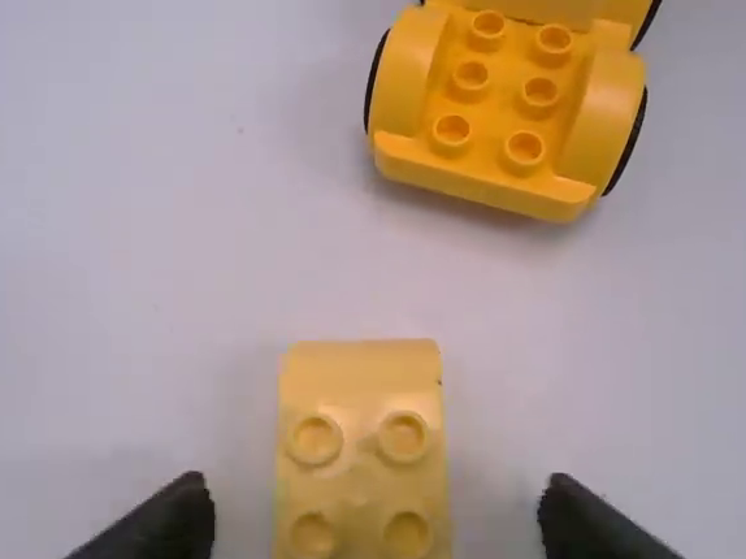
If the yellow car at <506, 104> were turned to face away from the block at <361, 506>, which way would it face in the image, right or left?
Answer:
Right
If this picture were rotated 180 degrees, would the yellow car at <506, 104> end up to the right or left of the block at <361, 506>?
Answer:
Left
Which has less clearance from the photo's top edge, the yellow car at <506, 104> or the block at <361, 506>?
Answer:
The yellow car
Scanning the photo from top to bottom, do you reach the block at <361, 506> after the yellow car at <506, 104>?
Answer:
Yes
